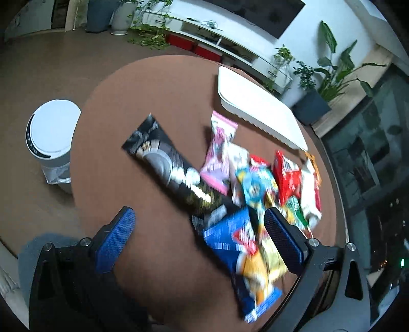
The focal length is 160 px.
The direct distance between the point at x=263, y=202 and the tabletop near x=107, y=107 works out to 0.259 m.
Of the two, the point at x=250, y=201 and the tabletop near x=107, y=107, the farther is the tabletop near x=107, y=107.
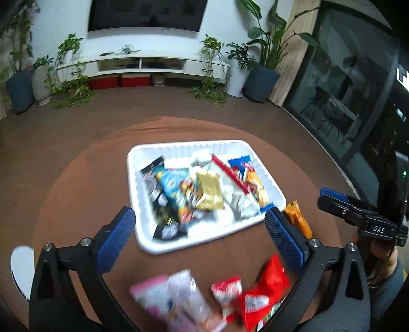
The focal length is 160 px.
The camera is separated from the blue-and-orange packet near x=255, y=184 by 0.290 m.
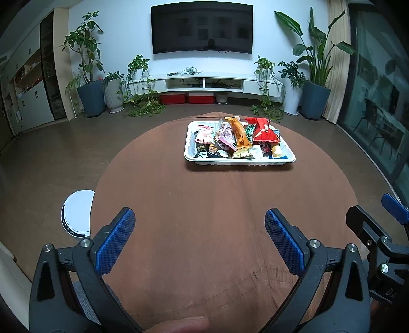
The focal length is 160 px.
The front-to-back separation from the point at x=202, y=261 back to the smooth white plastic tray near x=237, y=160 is 0.142 m.
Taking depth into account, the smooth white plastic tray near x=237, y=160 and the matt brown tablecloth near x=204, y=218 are 0.150 m apart.
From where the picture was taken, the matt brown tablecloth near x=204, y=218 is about 0.268 m away.
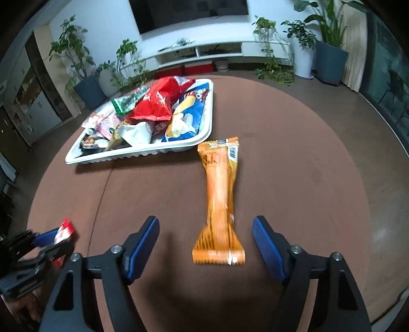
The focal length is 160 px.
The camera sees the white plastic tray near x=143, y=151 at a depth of 0.177 m.
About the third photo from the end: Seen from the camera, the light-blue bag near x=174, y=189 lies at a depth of 0.235 m.
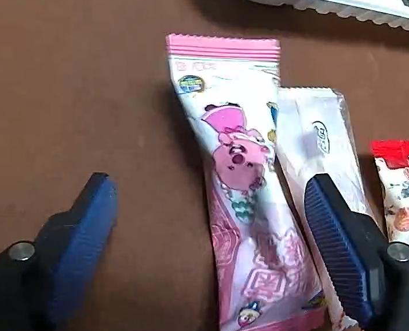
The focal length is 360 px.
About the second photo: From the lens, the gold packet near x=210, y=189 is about 0.251 m away.
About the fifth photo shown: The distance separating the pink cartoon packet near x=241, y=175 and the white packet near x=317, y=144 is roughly 0.045 m.
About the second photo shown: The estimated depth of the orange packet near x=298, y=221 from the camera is 0.260 m.
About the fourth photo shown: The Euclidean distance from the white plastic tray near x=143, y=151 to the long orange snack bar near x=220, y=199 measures 0.114 m.
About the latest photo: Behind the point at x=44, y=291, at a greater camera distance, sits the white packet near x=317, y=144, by 0.078 m.
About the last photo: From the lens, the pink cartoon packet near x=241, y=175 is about 0.125 m away.
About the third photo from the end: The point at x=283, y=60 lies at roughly 1.648 m from the camera.
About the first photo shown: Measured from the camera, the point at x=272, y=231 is 0.091 m away.
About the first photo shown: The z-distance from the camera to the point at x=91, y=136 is 0.174 m.
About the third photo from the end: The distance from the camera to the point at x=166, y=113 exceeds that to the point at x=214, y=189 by 1.512 m.
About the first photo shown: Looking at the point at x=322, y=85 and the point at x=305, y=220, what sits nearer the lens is the point at x=305, y=220.
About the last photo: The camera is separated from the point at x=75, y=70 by 0.156 m.
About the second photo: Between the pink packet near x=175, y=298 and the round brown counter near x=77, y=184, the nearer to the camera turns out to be the pink packet.
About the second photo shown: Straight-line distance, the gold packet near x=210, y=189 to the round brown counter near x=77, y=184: 0.258 m.
